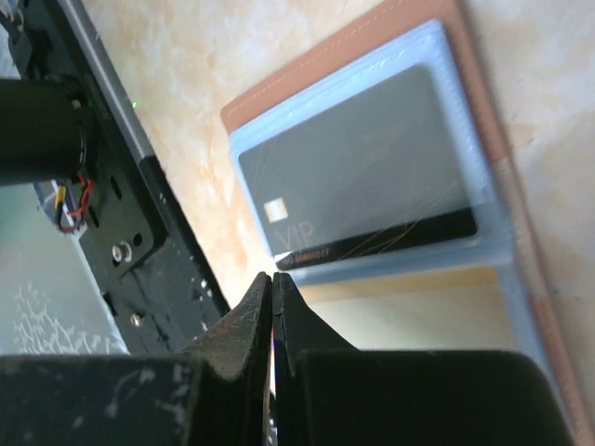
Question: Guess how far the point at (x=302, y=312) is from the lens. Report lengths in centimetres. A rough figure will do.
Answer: about 10cm

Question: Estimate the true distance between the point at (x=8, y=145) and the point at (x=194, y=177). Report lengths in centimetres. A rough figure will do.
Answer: about 10cm

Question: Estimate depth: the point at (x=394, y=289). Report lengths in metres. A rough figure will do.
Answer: about 0.15m

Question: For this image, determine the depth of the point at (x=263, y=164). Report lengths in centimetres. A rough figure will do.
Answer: about 17cm

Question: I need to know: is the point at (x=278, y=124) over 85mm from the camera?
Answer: yes

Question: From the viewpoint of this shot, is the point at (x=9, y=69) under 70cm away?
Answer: yes

